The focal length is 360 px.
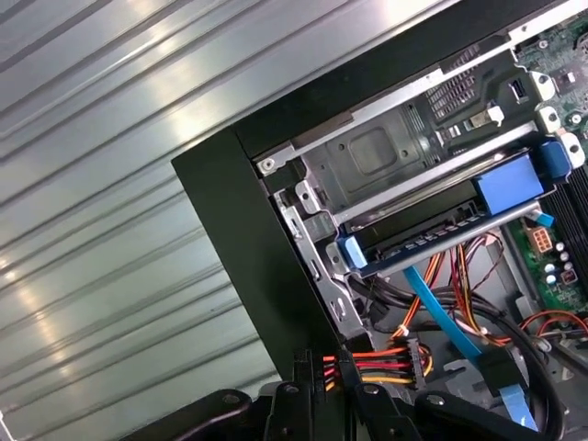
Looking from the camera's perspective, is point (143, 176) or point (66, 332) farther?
point (66, 332)

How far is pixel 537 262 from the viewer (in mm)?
312

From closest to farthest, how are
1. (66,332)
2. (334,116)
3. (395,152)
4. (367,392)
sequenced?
(367,392), (334,116), (395,152), (66,332)

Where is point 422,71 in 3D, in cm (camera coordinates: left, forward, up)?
(-5.7, 16.0, 6.8)

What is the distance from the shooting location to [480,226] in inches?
7.43

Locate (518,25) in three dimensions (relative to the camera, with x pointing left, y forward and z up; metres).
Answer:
(-0.098, 0.158, 0.088)

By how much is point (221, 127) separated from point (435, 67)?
23.1cm

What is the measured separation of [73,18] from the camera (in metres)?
0.349

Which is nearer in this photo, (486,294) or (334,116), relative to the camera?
(334,116)

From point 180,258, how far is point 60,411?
226 millimetres

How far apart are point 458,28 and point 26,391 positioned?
0.520m

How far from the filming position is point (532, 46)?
294 mm

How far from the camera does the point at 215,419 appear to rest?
93 mm

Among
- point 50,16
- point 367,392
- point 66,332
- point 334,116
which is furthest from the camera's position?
point 66,332

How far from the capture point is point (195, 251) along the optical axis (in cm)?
36.5

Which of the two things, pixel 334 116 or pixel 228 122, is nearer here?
pixel 334 116

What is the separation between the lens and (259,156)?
0.175m

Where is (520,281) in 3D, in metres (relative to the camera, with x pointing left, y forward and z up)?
(-0.204, 0.324, -0.051)

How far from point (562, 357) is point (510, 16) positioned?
264 millimetres

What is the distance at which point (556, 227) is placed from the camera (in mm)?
307

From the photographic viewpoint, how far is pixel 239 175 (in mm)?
174

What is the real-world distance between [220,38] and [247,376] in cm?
33.2

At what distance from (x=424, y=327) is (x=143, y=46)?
379 millimetres
